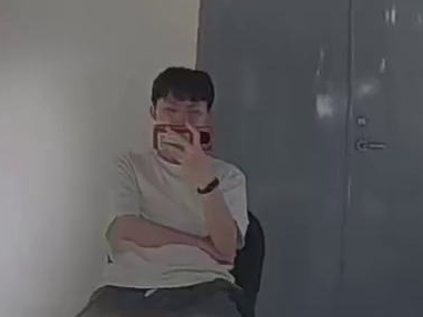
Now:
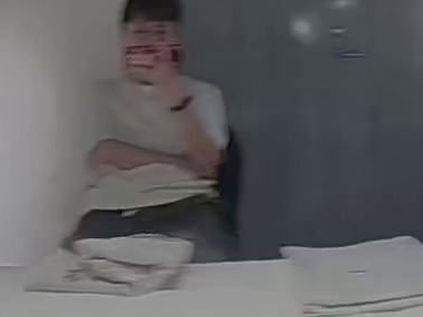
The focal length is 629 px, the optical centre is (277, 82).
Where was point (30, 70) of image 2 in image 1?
[51, 132]
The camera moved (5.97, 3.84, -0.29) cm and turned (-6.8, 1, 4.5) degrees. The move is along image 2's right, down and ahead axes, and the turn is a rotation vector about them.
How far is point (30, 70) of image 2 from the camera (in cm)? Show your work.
Same point in image 1: (51, 132)
Lens distortion: too large to triangulate
Estimated depth ≈ 277.6 cm
